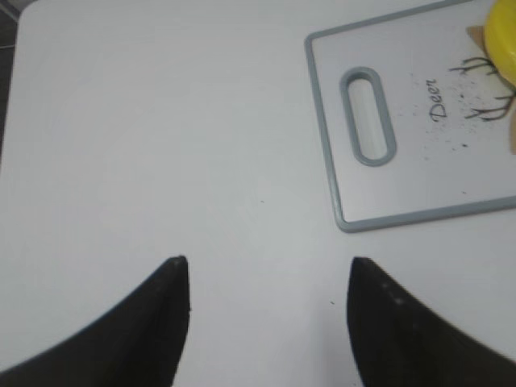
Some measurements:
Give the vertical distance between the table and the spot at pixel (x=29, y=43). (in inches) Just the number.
0.0
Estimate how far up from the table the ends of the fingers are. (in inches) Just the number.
9.6
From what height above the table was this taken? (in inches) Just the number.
14.4
